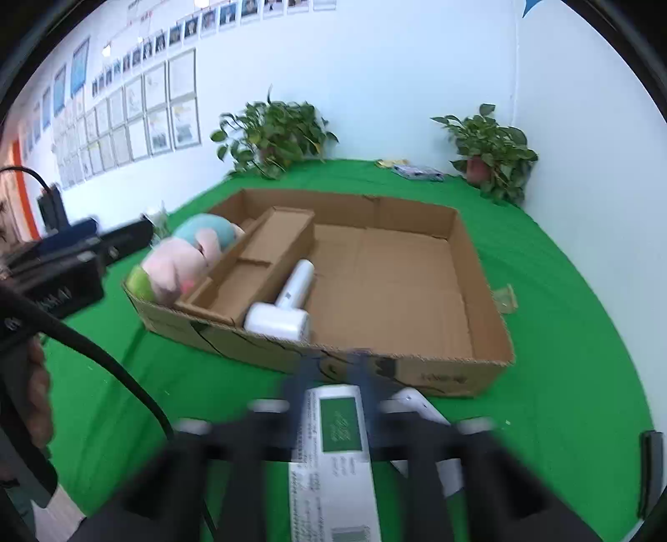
Operator: depth of pixel (493, 254)
Robot: 457 mm
Operator: distance camera pixel (182, 156)
Robot: 1234 mm
Operator: I'd like to know the distance between pixel (514, 161) and pixel (164, 103).
Robot: 1890 mm
